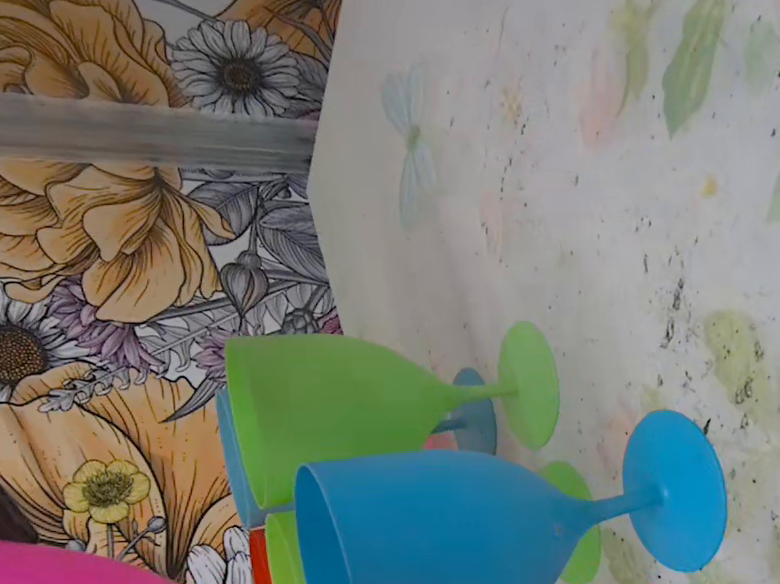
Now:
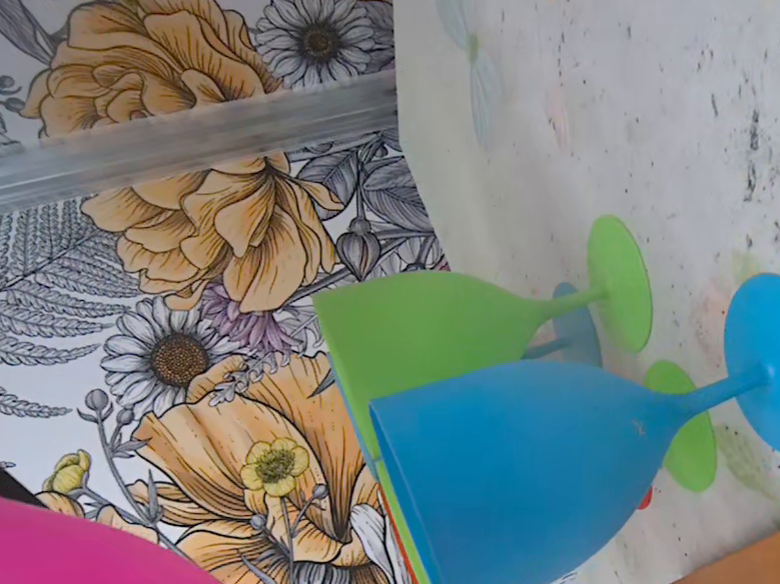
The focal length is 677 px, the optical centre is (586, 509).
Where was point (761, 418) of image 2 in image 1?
[649, 532]
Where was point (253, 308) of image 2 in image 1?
[113, 317]
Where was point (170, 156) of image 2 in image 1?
[43, 139]
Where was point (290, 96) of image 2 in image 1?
[197, 116]
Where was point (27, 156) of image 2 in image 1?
out of view
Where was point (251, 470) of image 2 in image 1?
[77, 489]
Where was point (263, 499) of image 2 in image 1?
[86, 523]
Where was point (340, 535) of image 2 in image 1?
[172, 575]
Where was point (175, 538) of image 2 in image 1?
out of view
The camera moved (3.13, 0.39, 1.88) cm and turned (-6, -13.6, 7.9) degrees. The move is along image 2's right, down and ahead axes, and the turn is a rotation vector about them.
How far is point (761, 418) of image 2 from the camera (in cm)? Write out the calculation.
In image 1: (649, 532)
Lens distortion: small
With the camera's turn undone = (649, 532) rotated by (6, 13.6, -7.9) degrees = (816, 439)
Shift in x = 816 - 761 = 55 px
Pixels from centre = 816 - 586 = 230 px
Depth = (focal length * move right - pixels from centre * move ahead) / shift = (677 * 3.13 - 230 * 1.88) / 55 = (2119.01 - 432.4) / 55 = 1686.61 / 55 = 30.7 cm
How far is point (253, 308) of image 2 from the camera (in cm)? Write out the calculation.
In image 1: (113, 317)
Lens distortion: small, but non-square pixels can throw off triangulation
Depth by eye: about 72.5 cm
